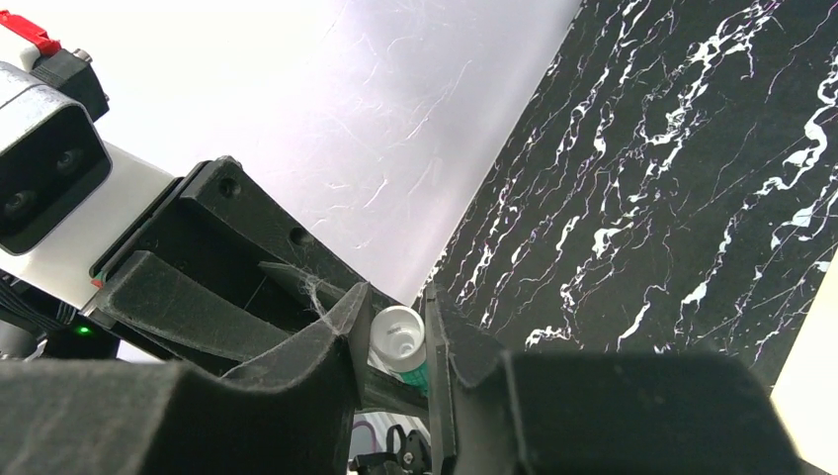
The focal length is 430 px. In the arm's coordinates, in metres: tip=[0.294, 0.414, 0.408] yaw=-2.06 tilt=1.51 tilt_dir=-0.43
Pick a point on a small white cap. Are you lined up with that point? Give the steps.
Small white cap: at (396, 333)
Where the gripper would land if it went straight down: (748, 430)
Gap right in the image ~ -0.002 m
Gap up in the image ~ -0.013 m, after correcting for the viewing angle (in raw pixels, the point is above the landing spot)
Image right, in the arm's axes = (cos(yaw), sin(yaw)) = (cos(-2.06), sin(-2.06)) = (-0.470, -0.883)
Image up, in the arm's axes = (-sin(yaw), cos(yaw)) = (0.883, -0.470)
Move = gap right * image right + gap up * image up = -0.002 * (-0.470, -0.883) + (-0.013) * (0.883, -0.470) = (-0.011, 0.008) m
Target = tip + move = (0.294, 0.414) + (-0.011, 0.008) = (0.283, 0.422) m
Length of the move = sqrt((-0.011)**2 + 0.008**2) = 0.014 m
Lined up (within 0.02 m)? 0.014 < 0.02, so yes
